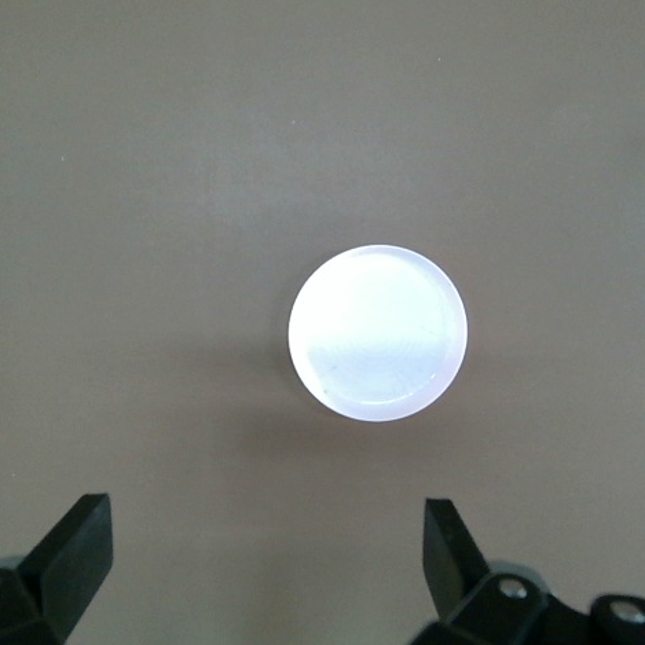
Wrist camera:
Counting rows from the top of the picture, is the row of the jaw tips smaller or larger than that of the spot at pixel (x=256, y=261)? larger
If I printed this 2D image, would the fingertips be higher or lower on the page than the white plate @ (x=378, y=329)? lower
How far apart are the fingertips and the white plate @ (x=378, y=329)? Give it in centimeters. 41.0 centimetres
